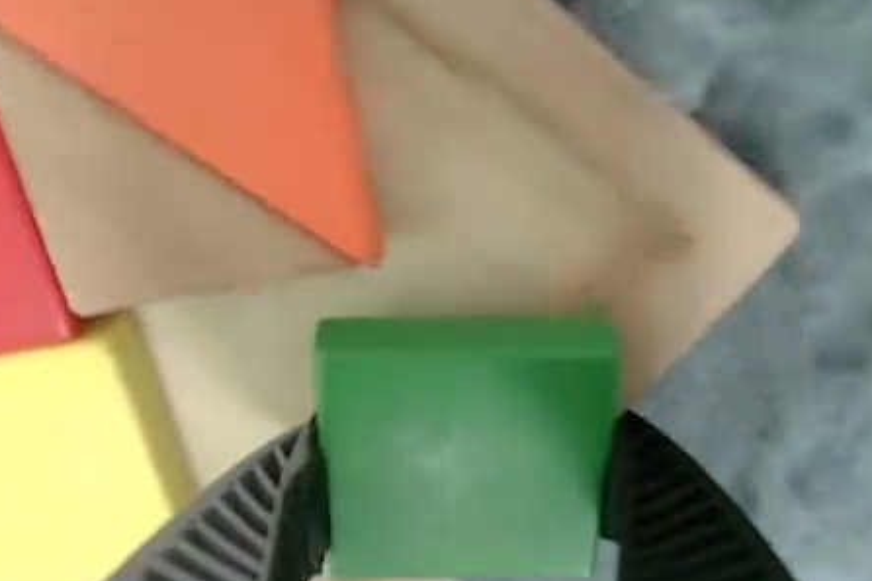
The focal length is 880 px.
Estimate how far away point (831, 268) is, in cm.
12.1
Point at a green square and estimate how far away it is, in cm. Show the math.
Pixel: (462, 445)
Edge pixels: (322, 448), (609, 445)
Size in pixels = sqrt((609 - 322)^2 + (448 - 445)^2) = 287 px
Physical size ≈ 3.7 cm
Distance = focal length * physical size / size in pixels = 880 * 3.7 / 287 = 11.3 cm
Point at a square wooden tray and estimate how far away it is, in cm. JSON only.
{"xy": [691, 227], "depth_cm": 11.1}
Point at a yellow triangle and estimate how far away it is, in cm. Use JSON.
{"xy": [8, 462], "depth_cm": 12.3}
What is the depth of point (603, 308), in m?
0.12
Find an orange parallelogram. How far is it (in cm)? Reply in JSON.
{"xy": [182, 36], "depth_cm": 9.7}
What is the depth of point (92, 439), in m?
0.12
